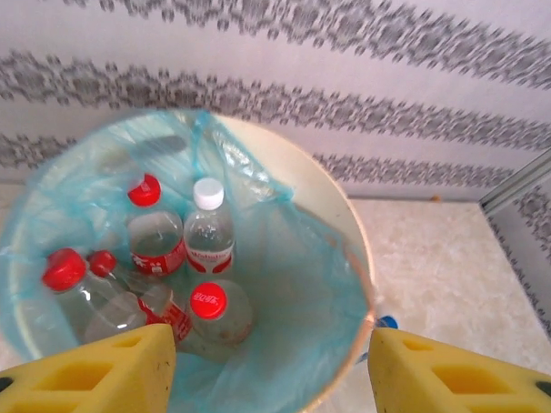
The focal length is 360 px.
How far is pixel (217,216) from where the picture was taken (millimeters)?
387 mm
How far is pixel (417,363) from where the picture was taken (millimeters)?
70 mm
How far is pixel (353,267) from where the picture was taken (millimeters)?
292 mm
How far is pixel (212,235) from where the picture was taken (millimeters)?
393 mm
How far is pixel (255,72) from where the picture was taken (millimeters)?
463 mm
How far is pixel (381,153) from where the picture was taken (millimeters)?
664 mm
